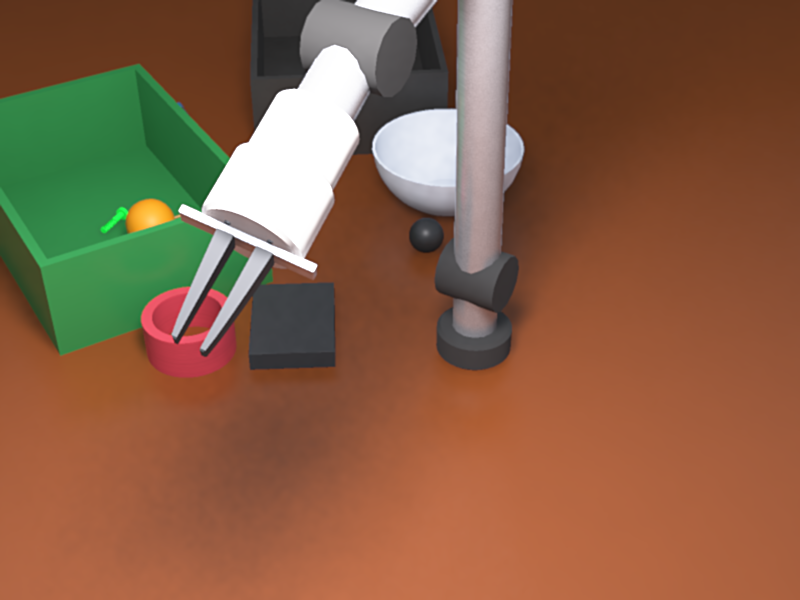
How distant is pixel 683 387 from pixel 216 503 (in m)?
0.504

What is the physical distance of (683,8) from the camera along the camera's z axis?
2.039 m

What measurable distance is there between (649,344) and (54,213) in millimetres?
761

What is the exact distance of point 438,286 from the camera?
50.10 inches

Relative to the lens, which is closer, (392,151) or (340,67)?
(340,67)

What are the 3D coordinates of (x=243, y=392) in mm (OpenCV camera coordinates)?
(-165, 98, 1281)

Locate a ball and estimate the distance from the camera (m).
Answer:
(426, 235), 1.452 m

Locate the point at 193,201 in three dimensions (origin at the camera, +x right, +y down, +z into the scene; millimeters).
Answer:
(-267, -127, 1566)

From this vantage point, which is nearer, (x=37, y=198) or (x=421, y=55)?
(x=37, y=198)

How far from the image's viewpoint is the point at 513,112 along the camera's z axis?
175.8cm

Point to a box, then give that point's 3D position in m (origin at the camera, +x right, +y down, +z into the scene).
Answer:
(292, 326), at (-0.118, 0.029, 1.332)

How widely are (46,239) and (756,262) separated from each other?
869 mm

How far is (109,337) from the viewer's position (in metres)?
1.350

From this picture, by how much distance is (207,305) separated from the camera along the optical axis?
134.5cm

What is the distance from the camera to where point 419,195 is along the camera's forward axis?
1.478 m

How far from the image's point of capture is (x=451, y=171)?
5.298 ft

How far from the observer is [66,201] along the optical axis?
1.566 meters

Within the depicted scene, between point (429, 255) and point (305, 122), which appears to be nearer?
point (305, 122)

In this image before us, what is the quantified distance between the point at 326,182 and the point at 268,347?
1.523 feet
